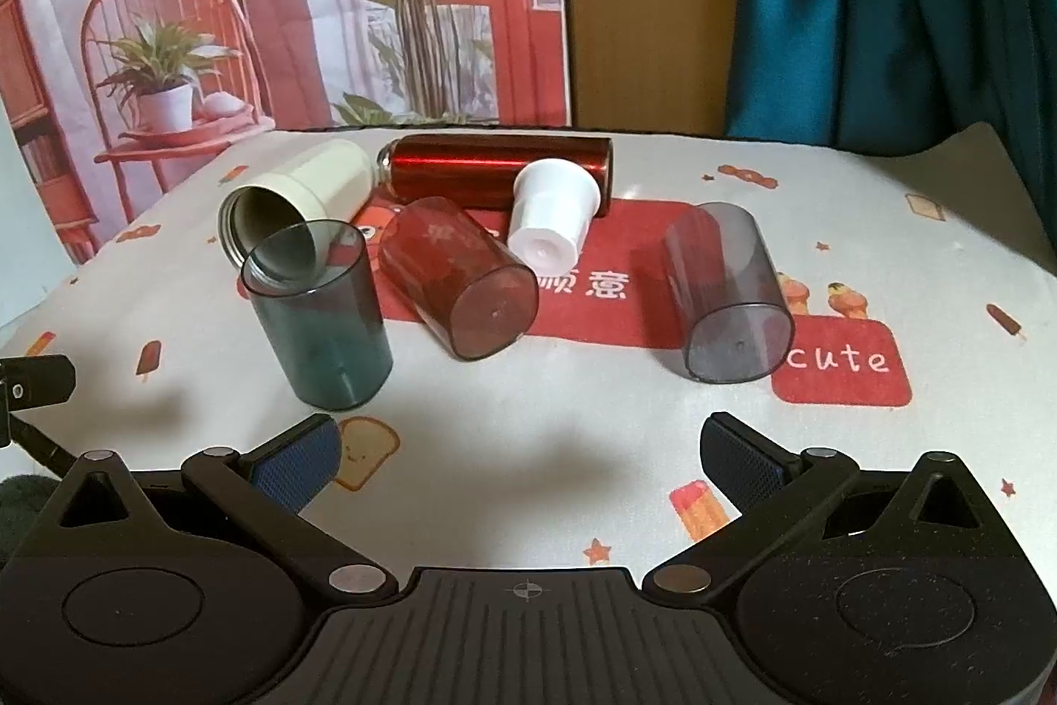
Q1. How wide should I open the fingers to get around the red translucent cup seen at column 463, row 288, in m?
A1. I'd say 0.064 m.

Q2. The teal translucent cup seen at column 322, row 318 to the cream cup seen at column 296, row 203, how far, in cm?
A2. Roughly 12.7 cm in a straight line.

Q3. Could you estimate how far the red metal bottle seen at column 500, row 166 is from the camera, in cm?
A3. Its depth is about 42.6 cm.

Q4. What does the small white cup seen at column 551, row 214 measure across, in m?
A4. Best guess: 0.055 m.

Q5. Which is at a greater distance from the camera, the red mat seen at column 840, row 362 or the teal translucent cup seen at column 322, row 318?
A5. Probably the red mat.

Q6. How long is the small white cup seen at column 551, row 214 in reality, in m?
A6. Best guess, 0.085 m.

